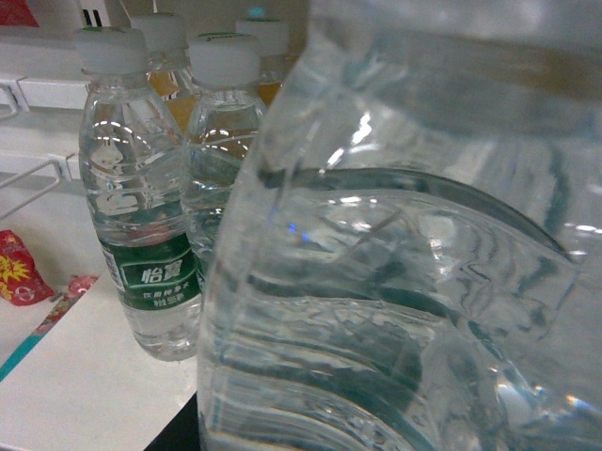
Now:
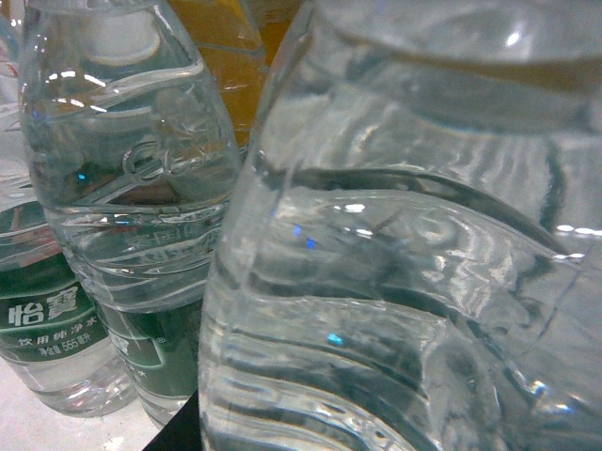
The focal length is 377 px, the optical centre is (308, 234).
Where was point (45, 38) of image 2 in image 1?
[202, 120]
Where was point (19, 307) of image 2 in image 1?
[149, 270]
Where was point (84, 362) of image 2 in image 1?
[176, 314]
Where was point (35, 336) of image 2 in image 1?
[153, 291]
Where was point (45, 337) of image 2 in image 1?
[159, 293]
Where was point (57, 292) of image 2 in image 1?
[171, 262]
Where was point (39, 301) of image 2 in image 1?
[161, 267]
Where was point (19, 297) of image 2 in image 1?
[150, 263]
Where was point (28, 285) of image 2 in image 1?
[157, 256]
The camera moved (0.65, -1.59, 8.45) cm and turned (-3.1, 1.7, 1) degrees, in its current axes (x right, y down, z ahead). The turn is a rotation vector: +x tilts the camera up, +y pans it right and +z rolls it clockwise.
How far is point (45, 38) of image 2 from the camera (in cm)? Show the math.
Match in image 1: (202, 120)
Lens distortion: small
Without the rotation = (202, 120) rotated by (3.1, -1.7, -1) degrees = (186, 98)
Shift in x = 186 - 45 = 141 px
Pixels from centre = 186 - 308 = -122 px
Depth = (focal length * move right - pixels from centre * move ahead) / shift = (377 * 0.65 - (-122) * 8.45) / 141 = (245.05 - (-1030.9)) / 141 = 1275.95 / 141 = 9.0 cm
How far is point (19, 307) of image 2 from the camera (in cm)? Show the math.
Match in image 1: (149, 270)
Lens distortion: small
Without the rotation = (149, 270) rotated by (3.1, -1.7, -1) degrees = (137, 253)
Shift in x = 137 - 19 = 118 px
Pixels from centre = 137 - 308 = -171 px
Depth = (focal length * move right - pixels from centre * move ahead) / shift = (377 * 0.65 - (-171) * 8.45) / 118 = (245.05 - (-1444.95)) / 118 = 1690 / 118 = 14.3 cm
